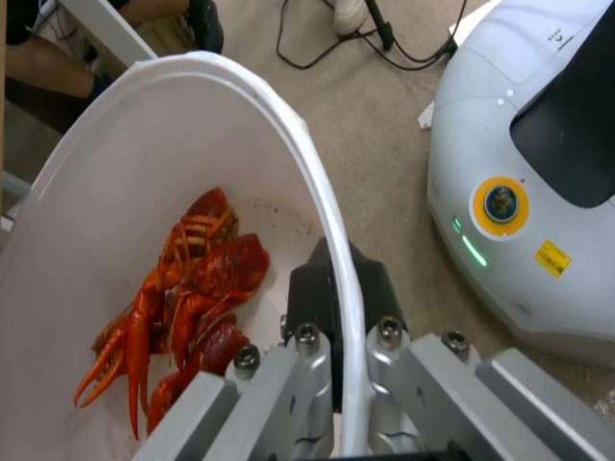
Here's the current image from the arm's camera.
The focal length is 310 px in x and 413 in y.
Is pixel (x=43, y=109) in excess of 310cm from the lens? no
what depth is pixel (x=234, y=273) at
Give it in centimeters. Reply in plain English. The depth is 21.5cm.
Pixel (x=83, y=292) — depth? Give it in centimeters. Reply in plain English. 23.4cm.
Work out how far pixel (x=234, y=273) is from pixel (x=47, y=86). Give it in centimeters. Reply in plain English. roughly 132.1cm
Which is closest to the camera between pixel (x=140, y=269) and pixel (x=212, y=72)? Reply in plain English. Pixel (x=212, y=72) sits closer.
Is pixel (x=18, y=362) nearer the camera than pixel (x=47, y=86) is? yes
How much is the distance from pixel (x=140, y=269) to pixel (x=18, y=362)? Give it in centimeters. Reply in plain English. ~8.5cm
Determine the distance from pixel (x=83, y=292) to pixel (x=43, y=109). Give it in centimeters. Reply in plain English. Looks like 149.5cm.
